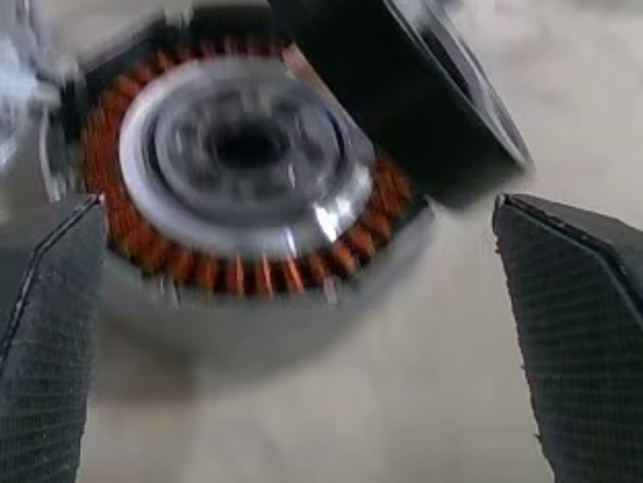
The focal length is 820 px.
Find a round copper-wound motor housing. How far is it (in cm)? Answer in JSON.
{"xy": [205, 287], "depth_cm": 15.4}
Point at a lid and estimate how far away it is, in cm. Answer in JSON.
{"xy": [361, 1], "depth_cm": 12.3}
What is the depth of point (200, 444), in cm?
15.4
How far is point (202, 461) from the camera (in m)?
0.152
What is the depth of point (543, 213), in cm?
9.5
